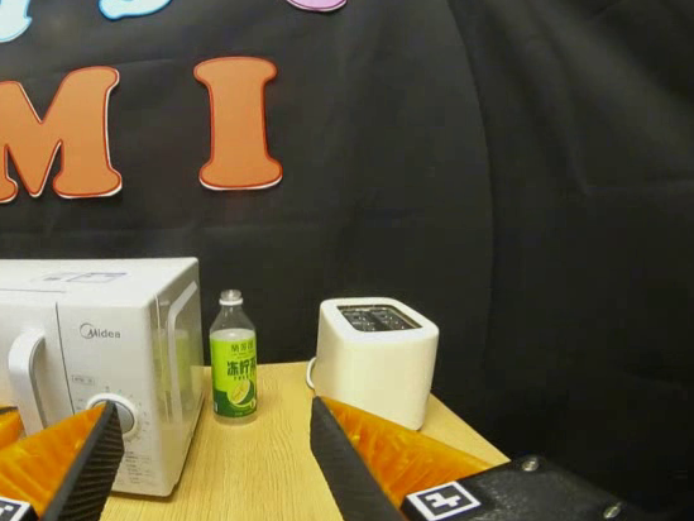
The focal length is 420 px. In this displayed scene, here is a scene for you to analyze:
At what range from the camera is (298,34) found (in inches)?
27.00

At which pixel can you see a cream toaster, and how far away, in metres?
[376,359], 0.408 metres

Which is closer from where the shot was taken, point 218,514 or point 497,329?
point 218,514

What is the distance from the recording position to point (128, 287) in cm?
29.7

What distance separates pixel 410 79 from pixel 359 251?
0.41m

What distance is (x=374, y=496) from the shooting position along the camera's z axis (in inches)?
3.56

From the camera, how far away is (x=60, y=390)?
0.805 ft

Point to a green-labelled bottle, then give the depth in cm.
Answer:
(231,374), 47.6 cm

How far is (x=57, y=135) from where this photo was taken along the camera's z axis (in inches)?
23.24

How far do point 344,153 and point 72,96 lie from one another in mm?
556

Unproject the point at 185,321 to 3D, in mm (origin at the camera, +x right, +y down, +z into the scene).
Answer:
(-166, 76, 394)

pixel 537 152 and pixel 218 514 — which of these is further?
pixel 537 152

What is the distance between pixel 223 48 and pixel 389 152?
39.8 centimetres

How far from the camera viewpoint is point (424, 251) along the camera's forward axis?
0.80 m

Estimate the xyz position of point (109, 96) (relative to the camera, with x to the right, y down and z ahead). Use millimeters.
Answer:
(-433, -360, 607)

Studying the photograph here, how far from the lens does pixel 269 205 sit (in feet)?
2.35

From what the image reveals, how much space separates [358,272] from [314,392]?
0.28 meters

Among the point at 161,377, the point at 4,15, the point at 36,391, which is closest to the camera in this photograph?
the point at 36,391

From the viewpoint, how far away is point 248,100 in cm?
67.9
